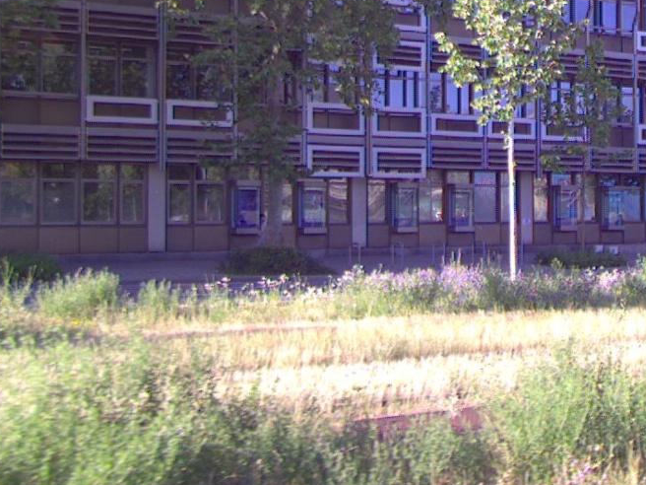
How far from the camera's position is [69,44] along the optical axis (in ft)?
116

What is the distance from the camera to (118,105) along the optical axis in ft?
116

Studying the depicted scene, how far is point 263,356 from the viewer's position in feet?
28.4

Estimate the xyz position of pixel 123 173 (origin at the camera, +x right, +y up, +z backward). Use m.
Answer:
(-6.77, 2.36, -35.76)

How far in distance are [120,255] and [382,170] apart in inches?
410

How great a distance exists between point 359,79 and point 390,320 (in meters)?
20.6

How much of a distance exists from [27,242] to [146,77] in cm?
671

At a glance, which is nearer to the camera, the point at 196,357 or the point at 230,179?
the point at 196,357

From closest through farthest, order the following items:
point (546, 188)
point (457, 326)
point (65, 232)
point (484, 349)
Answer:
point (484, 349) → point (457, 326) → point (65, 232) → point (546, 188)

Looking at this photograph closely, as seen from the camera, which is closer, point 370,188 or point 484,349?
point 484,349

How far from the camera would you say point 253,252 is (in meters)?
30.4

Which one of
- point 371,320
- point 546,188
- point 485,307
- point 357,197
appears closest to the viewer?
point 371,320

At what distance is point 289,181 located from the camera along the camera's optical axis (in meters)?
37.6

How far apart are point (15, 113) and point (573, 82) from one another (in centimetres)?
1898

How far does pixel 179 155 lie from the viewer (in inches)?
1427

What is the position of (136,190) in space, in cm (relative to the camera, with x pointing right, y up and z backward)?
(-633, 179, -3587)

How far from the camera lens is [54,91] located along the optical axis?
3485cm

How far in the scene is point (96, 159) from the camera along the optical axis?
3890cm

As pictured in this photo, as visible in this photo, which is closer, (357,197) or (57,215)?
(57,215)

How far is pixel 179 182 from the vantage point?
145 ft

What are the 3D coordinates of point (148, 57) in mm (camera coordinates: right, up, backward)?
(-6041, 6312, -35945)

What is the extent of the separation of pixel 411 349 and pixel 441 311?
2.63m

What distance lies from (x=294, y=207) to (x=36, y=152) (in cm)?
895
